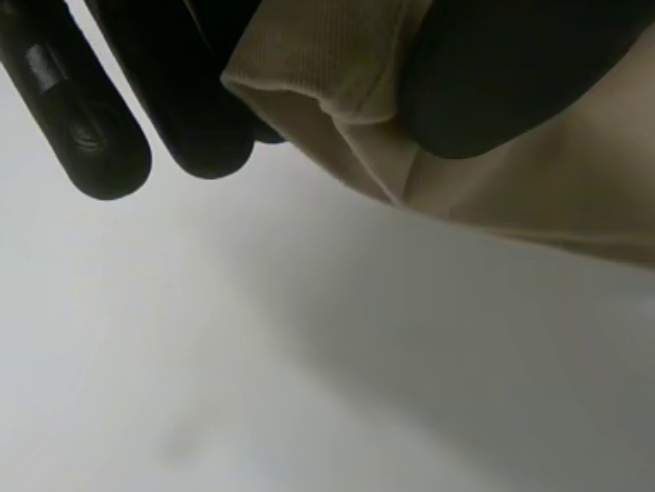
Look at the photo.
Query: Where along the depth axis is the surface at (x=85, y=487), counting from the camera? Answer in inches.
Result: Approximately 13.0 in.
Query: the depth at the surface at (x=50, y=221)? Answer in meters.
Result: Estimated at 0.406 m.
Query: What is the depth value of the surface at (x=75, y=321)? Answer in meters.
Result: 0.369 m, roughly.
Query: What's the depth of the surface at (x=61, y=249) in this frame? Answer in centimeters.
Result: Looks like 39.3 cm.
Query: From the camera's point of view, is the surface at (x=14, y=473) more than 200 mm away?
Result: Yes
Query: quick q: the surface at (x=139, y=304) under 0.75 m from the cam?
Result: Yes
